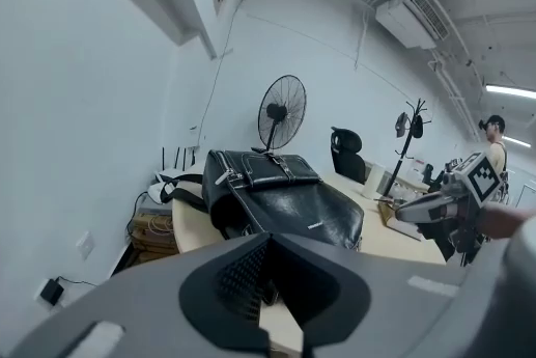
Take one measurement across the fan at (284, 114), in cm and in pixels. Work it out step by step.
Real size: about 47.4 cm
Edge pixels: (259, 110), (303, 117)
Size in the image = sqrt((303 - 259)^2 + (117 - 110)^2) = 45 px
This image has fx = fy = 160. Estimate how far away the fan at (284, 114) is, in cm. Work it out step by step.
Distance from the camera = focal length * real size / size in the image = 160 * 47.4 / 45 = 168.5 cm
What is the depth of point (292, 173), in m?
0.329
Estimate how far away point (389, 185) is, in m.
1.644
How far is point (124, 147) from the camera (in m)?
0.613
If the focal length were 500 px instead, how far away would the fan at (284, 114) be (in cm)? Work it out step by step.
Distance from the camera = focal length * real size / size in the image = 500 * 47.4 / 45 = 526.7 cm
